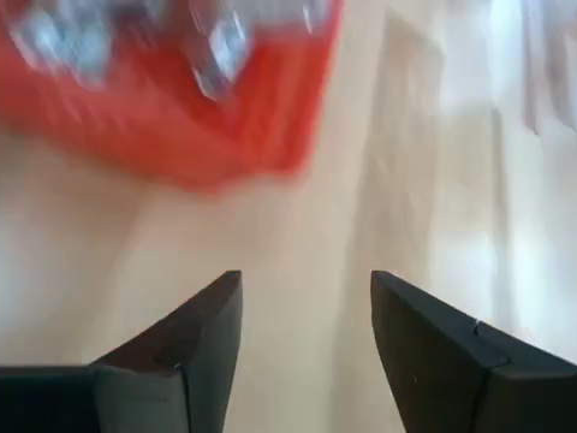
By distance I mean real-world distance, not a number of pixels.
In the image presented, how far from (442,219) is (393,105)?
0.226 ft

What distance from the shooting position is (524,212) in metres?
0.240

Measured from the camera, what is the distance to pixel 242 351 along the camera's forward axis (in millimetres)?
142

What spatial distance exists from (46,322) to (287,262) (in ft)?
0.289

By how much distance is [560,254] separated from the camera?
0.243m

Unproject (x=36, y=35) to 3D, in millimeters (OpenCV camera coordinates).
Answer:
(-90, -64, 135)

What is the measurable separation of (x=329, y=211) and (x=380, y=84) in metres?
0.090

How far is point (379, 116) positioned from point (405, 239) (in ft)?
0.227

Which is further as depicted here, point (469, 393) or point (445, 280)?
point (445, 280)

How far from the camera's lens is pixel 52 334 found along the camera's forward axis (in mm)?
118

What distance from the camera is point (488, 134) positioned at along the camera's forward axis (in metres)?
0.251

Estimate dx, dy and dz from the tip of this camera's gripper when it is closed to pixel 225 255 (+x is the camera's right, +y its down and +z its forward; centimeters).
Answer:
(-3.1, -0.5, 4.1)

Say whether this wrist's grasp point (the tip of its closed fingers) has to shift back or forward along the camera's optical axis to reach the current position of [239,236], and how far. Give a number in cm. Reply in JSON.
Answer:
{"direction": "forward", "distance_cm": 4.6}

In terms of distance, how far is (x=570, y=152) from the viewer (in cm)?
28.7

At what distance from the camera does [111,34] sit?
14.8 centimetres

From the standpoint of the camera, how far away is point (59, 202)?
0.131 m

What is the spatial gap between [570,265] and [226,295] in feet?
0.805

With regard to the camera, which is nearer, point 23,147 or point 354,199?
point 23,147

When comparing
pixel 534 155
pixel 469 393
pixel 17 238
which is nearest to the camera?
pixel 469 393

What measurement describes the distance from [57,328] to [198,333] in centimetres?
7.9

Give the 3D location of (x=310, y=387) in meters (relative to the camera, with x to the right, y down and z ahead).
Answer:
(0.008, 0.066, 0.148)

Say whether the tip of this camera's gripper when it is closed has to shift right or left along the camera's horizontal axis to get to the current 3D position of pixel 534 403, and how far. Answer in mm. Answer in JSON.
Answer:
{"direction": "right", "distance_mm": 24}

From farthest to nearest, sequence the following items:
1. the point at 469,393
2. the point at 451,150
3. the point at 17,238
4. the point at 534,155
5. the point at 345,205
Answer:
the point at 534,155, the point at 451,150, the point at 345,205, the point at 17,238, the point at 469,393

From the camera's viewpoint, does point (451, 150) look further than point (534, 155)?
No

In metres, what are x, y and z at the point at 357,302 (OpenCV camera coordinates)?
(0.030, 0.037, 0.169)

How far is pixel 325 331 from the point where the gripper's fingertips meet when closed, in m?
0.056

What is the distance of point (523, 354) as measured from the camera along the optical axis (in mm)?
63
